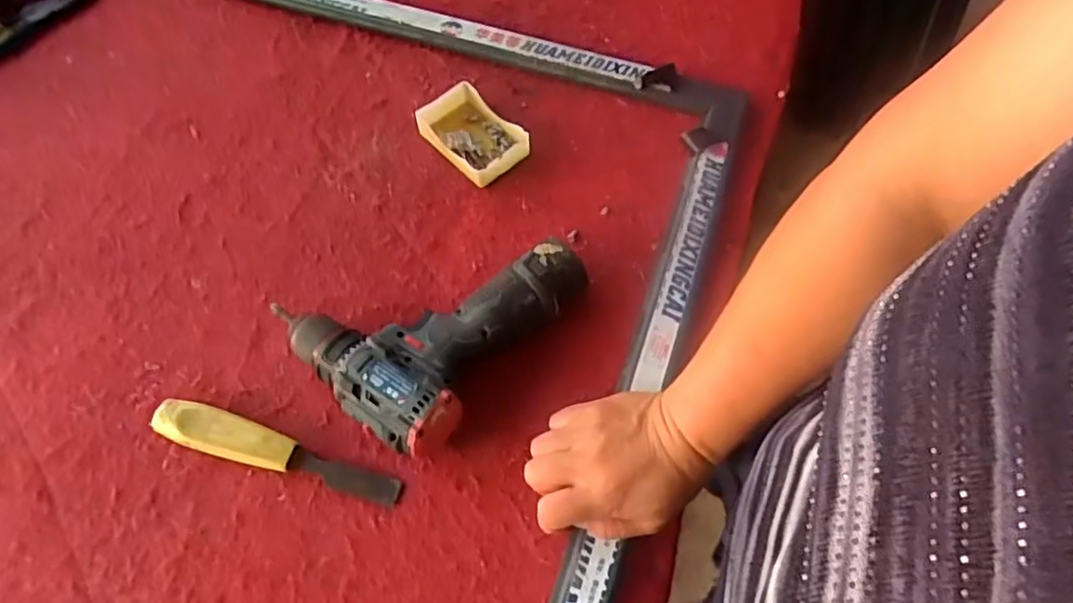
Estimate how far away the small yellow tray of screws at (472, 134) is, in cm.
61.1
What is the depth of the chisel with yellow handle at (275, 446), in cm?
47.2
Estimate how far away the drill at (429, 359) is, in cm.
51.1
